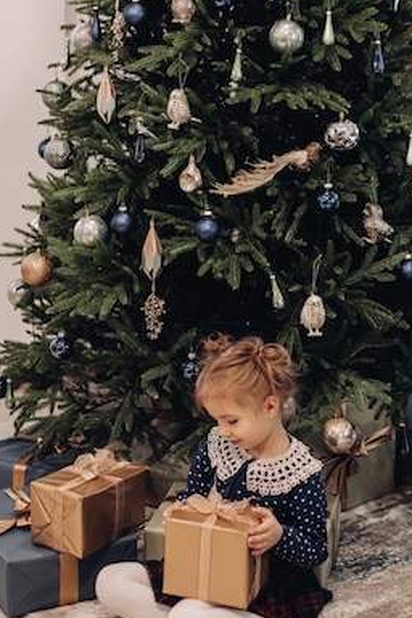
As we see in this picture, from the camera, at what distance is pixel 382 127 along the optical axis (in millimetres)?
2326

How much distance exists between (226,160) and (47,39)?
4.40ft

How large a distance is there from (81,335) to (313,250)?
1.98 ft

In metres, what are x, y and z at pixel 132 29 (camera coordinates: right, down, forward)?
(-0.17, -0.65, 2.44)

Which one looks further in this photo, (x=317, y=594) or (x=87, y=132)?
(x=87, y=132)

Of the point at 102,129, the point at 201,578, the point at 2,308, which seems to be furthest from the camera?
the point at 2,308

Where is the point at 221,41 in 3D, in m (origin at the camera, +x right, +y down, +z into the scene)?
(0.03, -0.60, 2.35)

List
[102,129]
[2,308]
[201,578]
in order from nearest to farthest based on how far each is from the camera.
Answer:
1. [201,578]
2. [102,129]
3. [2,308]

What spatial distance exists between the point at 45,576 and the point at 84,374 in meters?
0.56

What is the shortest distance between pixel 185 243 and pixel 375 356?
0.61m

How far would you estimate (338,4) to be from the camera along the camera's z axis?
2293 mm

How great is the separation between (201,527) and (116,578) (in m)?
0.29

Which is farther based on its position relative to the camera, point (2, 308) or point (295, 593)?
point (2, 308)

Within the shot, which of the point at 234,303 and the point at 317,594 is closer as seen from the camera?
the point at 317,594

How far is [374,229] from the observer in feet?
7.73

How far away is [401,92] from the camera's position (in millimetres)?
2346

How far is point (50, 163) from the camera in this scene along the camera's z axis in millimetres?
2595

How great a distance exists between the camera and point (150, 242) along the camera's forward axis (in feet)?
7.58

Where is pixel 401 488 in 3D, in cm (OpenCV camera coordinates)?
(51, 47, 280)

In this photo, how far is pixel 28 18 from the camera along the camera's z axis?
3336 millimetres

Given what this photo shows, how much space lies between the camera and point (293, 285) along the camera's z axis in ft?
7.72

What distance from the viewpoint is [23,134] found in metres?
3.42

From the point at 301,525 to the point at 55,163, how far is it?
1.08 m
